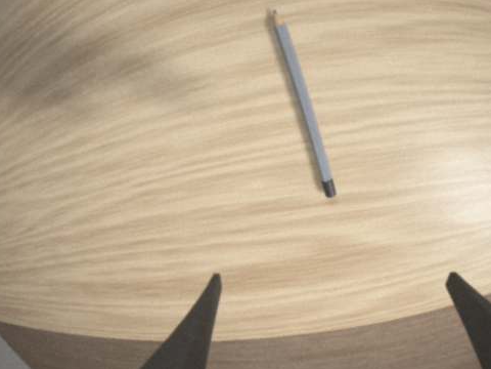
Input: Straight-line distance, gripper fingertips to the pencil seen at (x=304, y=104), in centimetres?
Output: The pencil seen at (x=304, y=104) is 13 centimetres away.
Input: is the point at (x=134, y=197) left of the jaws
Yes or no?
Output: yes
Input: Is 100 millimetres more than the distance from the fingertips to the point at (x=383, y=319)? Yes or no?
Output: no
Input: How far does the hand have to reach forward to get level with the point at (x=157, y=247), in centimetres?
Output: 13 centimetres along the approach axis.
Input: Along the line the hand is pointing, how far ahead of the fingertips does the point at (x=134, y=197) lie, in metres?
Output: Approx. 0.13 metres.
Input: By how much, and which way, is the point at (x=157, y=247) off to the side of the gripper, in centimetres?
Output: For the point at (x=157, y=247): 15 centimetres left.
